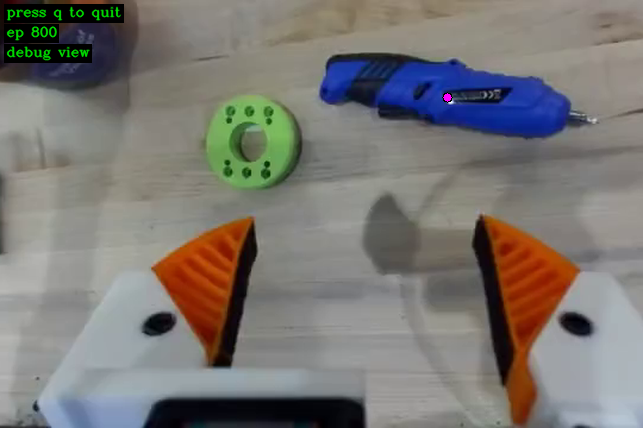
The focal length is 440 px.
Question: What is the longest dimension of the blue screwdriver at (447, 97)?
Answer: 21.6 centimeters

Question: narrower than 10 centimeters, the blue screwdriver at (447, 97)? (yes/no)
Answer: yes

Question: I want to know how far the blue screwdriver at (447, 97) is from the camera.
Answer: 34.3 centimeters

